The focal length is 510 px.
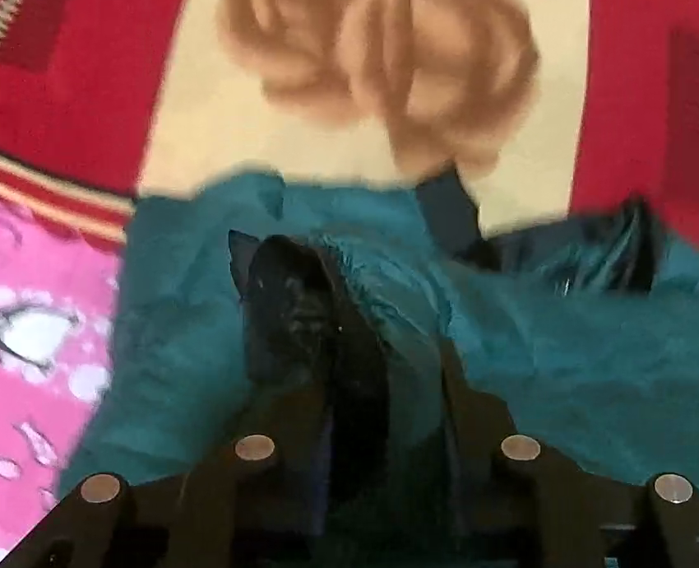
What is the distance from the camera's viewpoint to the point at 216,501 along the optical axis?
0.069 metres

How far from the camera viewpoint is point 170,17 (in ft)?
0.907

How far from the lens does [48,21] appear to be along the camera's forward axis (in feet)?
0.847

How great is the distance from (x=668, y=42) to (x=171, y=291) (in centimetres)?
37.4

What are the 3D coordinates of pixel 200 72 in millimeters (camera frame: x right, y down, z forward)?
(-94, -127, 284)

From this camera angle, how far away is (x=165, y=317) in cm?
19.6

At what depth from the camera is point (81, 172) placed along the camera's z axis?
0.279 metres

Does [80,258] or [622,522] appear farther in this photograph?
[80,258]

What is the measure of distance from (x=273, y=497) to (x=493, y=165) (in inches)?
10.69

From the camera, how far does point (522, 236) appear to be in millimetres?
302

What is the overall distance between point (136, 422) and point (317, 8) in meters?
0.256

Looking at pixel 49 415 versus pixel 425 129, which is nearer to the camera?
pixel 49 415

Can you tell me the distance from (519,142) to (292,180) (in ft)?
0.475

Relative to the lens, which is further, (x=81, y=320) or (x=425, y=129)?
(x=425, y=129)

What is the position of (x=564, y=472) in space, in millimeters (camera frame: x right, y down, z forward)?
(33, 31, 72)

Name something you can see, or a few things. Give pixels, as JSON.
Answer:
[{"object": "teal puffer jacket", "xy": [620, 354]}]

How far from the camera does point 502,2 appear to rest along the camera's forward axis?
28.4cm

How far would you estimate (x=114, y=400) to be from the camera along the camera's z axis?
0.169m
